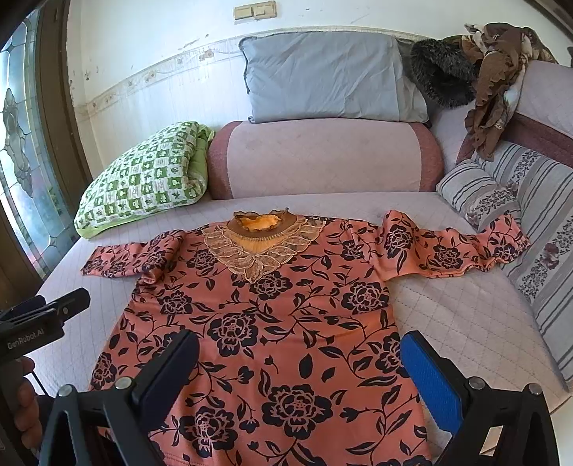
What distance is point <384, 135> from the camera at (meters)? approximately 0.640 m
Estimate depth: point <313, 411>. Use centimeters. approximately 22.7 cm
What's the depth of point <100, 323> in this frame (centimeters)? approximately 36.1 cm
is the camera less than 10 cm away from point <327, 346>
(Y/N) N
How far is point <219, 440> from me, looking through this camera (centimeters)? approximately 19.4 cm
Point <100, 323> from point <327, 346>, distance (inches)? approximately 17.5 in
